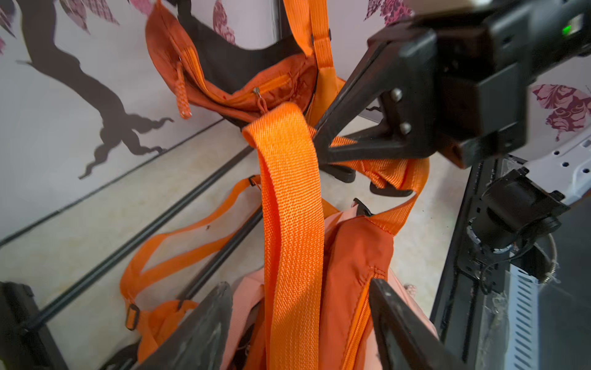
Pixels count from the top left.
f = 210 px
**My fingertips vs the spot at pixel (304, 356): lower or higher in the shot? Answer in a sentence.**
The fingertips are higher in the shot.

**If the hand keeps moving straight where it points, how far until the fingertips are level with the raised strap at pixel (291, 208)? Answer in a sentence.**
Depth-wise, along the approach, the raised strap at pixel (291, 208) lies in front of the fingers by 1.1 inches.

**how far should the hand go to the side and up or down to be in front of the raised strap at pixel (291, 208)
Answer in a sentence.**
To line the gripper up with the raised strap at pixel (291, 208), it should move 0.1 inches left and 1.0 inches up.

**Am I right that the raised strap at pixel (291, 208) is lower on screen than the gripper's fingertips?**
No.

